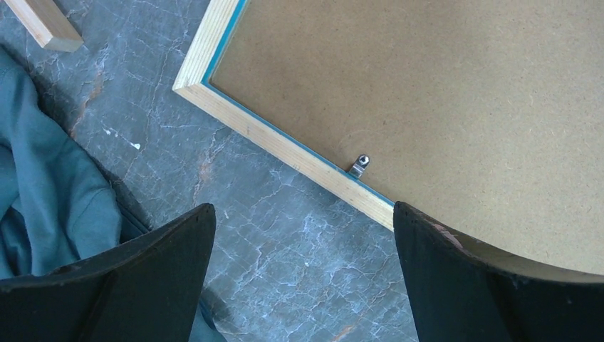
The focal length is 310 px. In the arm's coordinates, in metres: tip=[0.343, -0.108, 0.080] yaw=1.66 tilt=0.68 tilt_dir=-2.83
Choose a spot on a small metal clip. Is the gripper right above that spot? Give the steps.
Small metal clip: pixel (361, 163)
Spot straight below the gripper: (319, 180)
Offset right in the image ≈ 0.027 m
Offset up in the image ≈ 0.013 m
Image right, in the arm's axes = (cos(yaw), sin(yaw)) = (cos(1.66), sin(1.66)) = (-0.089, 0.996)
Image up, in the arm's axes = (-sin(yaw), cos(yaw)) = (-0.996, -0.089)
Move = offset right · image right + offset up · image up = 0.027 · (-0.089, 0.996) + 0.013 · (-0.996, -0.089) = (-0.015, 0.026) m
New position = tip + move = (0.343, -0.108) + (-0.015, 0.026) = (0.328, -0.082) m
Length of the move = √((-0.015)² + 0.026²) = 0.030 m
Lined up (within 0.02 m)? 0.030 ≥ 0.02, so no
